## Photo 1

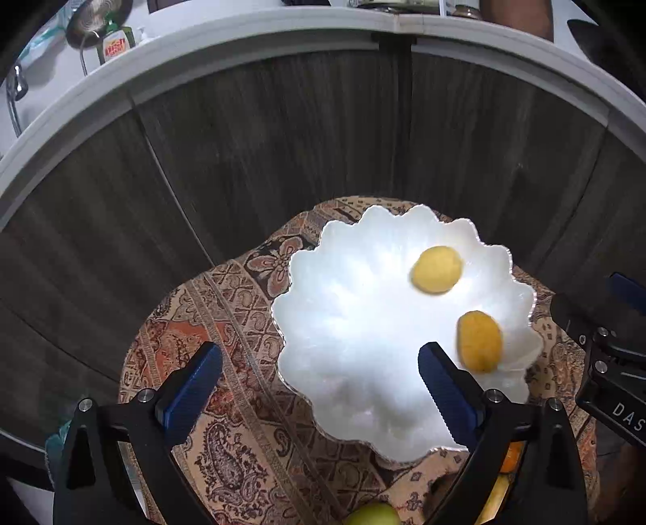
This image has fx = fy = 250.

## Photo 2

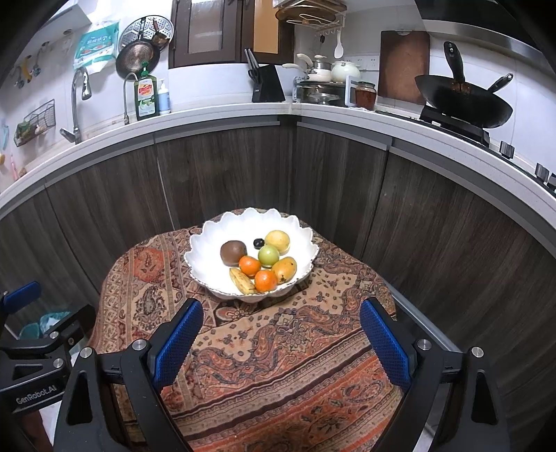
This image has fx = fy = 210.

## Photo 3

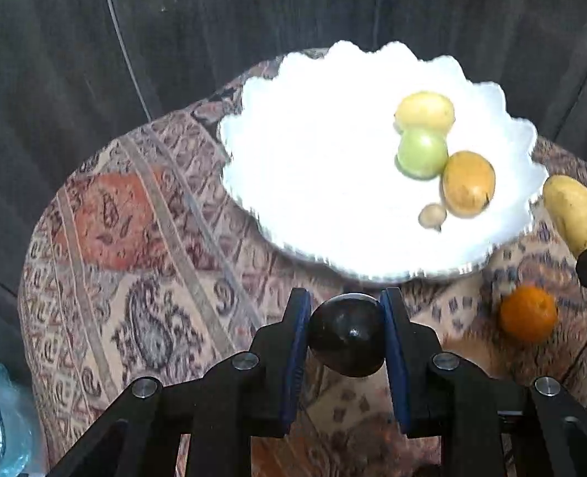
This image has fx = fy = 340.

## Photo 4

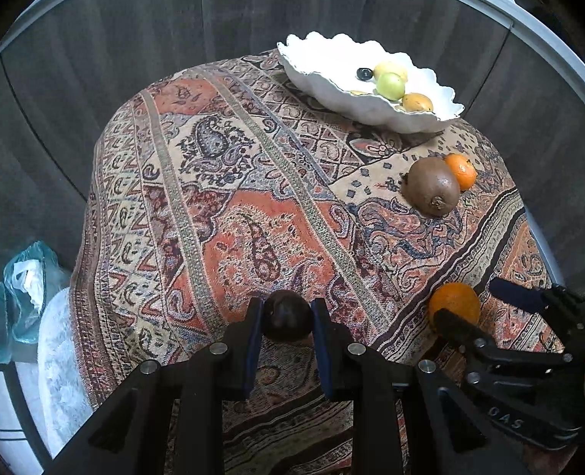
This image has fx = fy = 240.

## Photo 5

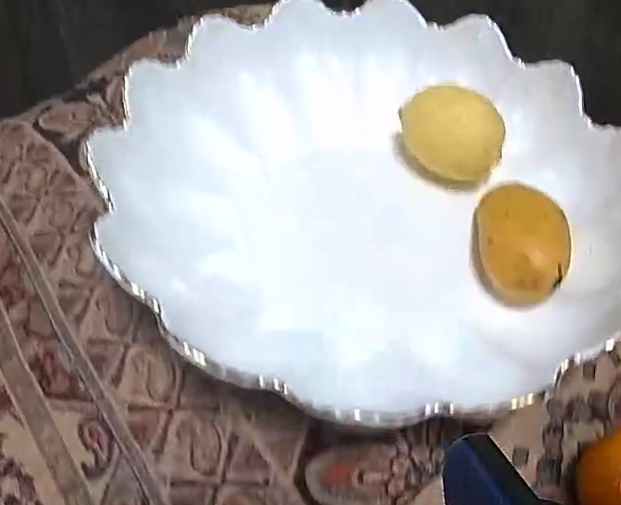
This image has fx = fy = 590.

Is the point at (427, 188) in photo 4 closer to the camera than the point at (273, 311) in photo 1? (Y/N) Y
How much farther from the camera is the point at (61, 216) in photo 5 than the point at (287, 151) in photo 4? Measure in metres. 0.092
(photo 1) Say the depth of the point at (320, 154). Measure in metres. 0.399
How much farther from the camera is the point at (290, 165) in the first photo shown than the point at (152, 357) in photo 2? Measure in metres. 0.319
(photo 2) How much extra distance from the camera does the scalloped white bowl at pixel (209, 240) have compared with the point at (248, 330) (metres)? 0.144
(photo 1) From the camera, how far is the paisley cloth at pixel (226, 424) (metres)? 0.219
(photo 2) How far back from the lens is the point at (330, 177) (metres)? 0.577
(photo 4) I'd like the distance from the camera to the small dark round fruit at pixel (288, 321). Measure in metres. 0.104
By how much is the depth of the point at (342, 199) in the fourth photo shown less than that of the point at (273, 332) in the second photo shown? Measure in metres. 0.149
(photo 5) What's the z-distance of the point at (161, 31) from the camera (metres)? 0.453
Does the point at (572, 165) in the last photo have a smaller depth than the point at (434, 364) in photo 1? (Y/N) N
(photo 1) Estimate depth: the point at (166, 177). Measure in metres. 0.274
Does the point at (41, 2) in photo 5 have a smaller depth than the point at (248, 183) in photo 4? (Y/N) N
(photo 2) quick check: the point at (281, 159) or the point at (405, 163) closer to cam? point at (405, 163)
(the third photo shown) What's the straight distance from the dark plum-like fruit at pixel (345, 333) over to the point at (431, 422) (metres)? 0.045
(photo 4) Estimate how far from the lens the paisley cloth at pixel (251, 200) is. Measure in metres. 0.194
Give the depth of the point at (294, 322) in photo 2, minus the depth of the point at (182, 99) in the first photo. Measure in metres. 0.156
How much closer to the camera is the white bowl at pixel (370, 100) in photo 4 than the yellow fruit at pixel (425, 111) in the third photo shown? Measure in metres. 0.091
